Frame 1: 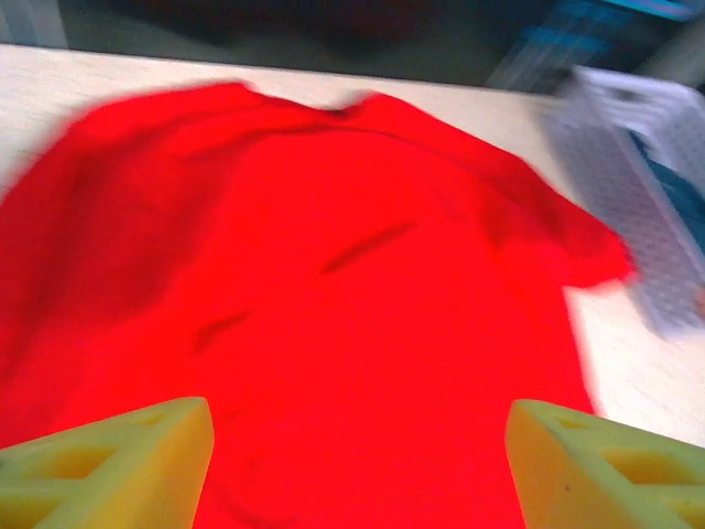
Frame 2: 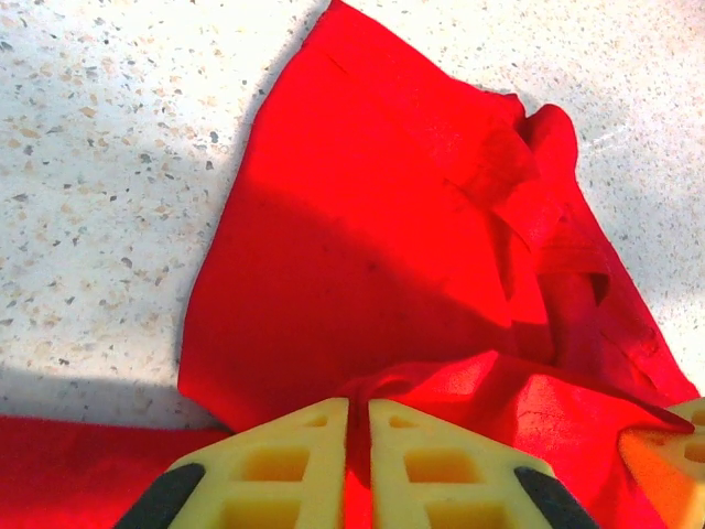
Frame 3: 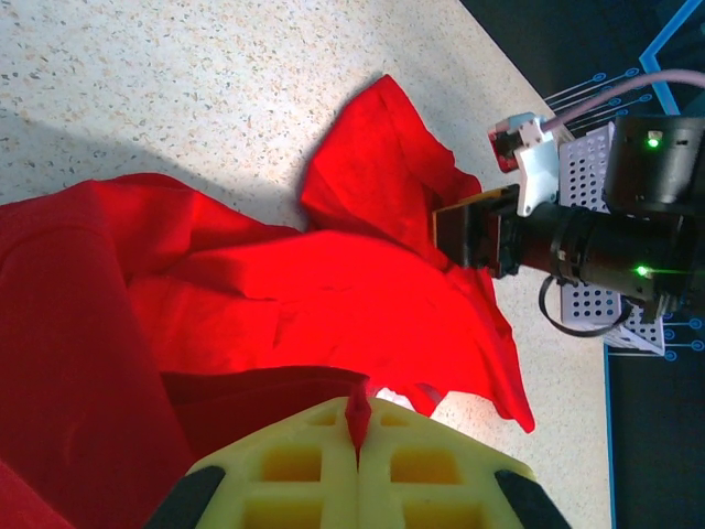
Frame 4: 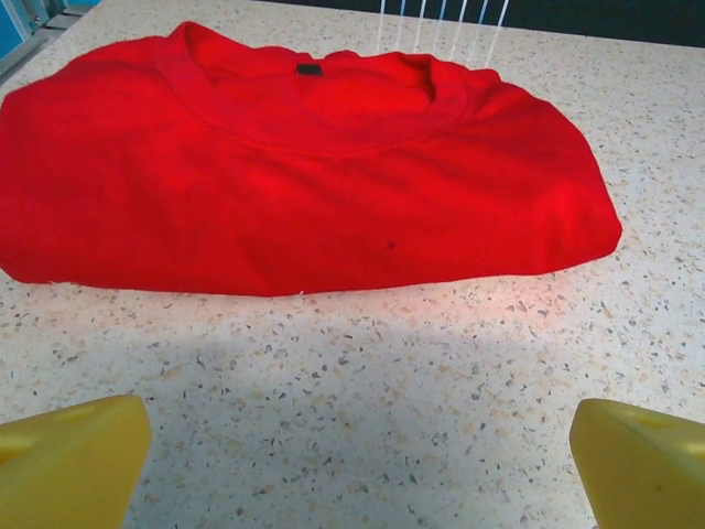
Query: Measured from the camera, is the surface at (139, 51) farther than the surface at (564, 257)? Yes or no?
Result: Yes
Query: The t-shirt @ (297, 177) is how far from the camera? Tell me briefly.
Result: Depth: 0.186 m.
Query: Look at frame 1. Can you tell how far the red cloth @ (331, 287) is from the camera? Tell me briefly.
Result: Looks like 0.336 m.
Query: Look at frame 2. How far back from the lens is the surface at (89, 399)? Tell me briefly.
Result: About 0.134 m.
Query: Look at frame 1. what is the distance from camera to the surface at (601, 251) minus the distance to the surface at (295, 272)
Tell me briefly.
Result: The gap is 0.138 m.
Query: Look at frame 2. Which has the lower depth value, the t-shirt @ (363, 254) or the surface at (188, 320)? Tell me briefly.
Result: That's the surface at (188, 320).
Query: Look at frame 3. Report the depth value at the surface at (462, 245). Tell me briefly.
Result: The camera is 0.377 m from the surface at (462, 245).
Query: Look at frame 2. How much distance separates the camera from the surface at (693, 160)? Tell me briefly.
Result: The camera is 0.357 m from the surface at (693, 160).
